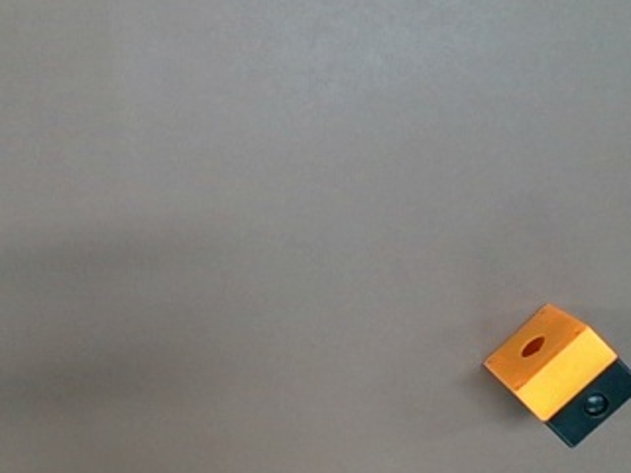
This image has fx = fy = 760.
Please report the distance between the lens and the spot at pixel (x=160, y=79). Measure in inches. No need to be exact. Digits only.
23
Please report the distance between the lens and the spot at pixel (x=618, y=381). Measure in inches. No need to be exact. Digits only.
23
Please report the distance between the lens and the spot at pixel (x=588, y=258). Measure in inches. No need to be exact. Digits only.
25
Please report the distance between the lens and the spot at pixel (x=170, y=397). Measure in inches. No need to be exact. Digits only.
24
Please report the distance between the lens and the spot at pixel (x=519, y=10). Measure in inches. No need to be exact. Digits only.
24
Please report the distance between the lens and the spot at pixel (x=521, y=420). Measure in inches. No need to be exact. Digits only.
26
